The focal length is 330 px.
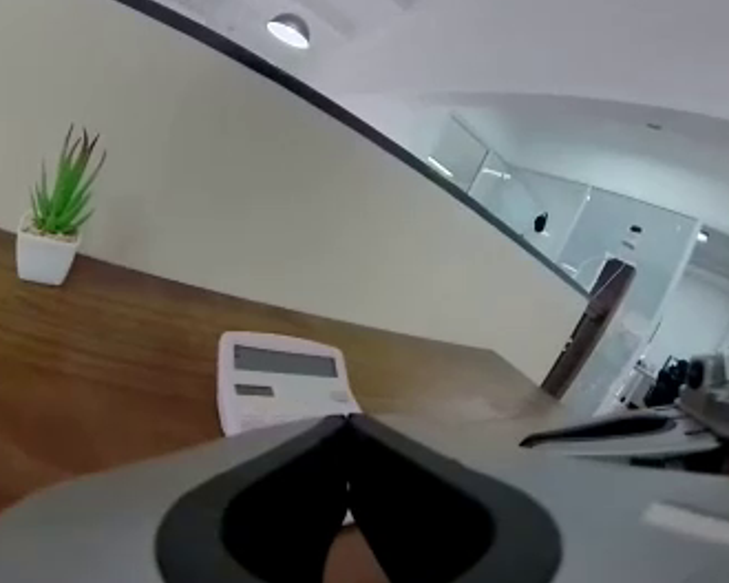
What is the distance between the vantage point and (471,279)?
64.2cm

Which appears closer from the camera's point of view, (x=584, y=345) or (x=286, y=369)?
(x=286, y=369)

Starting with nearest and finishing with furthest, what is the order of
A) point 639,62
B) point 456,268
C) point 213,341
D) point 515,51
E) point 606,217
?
point 213,341 < point 456,268 < point 639,62 < point 515,51 < point 606,217

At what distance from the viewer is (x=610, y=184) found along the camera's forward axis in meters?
3.187

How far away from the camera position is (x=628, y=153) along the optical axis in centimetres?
279.4

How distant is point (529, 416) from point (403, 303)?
11.41 inches

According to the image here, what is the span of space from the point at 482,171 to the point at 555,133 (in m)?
1.042

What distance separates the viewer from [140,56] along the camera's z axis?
0.233 m

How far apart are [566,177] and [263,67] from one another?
437.2 cm

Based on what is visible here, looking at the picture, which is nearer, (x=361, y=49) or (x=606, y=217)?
(x=606, y=217)

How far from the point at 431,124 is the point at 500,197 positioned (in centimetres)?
145.3

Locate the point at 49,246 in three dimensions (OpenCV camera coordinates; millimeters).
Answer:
(-254, -31, 207)

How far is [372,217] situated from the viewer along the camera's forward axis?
457mm

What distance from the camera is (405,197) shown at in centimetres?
47.0

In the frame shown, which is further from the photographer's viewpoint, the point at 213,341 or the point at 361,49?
the point at 361,49

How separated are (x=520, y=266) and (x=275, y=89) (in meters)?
0.631

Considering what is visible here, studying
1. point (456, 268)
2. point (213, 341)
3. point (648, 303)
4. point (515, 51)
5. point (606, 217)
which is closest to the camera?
point (213, 341)

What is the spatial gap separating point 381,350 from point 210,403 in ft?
0.954

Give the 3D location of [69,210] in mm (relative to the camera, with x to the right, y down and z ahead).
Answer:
(-243, -61, 214)

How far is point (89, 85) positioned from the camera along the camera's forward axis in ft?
0.725

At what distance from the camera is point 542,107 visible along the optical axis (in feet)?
7.396

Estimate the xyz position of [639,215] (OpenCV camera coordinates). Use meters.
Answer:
(2.992, -0.762, 2.983)

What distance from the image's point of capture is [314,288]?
0.460 meters
